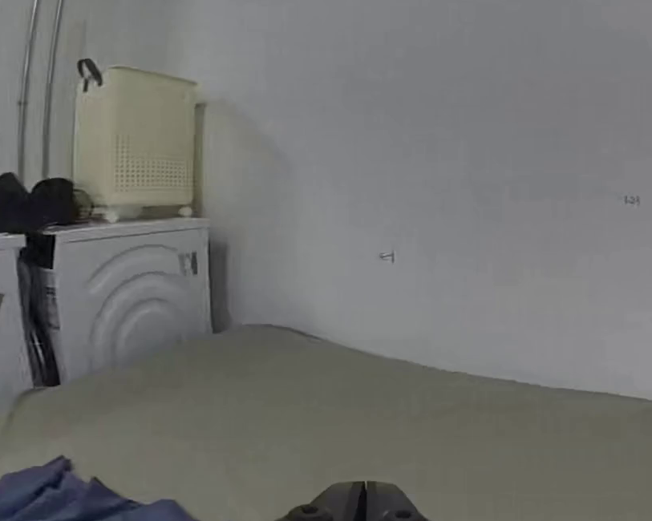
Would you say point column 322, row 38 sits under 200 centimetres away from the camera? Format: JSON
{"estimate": true}
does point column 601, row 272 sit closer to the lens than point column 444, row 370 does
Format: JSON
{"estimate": true}
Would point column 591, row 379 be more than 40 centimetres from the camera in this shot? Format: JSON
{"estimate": true}
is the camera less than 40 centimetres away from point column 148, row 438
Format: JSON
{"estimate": false}
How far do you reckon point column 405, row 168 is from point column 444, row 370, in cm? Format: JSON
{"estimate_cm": 54.8}
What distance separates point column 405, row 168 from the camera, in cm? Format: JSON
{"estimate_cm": 121.5}
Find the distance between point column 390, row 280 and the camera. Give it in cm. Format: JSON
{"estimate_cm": 126.6}
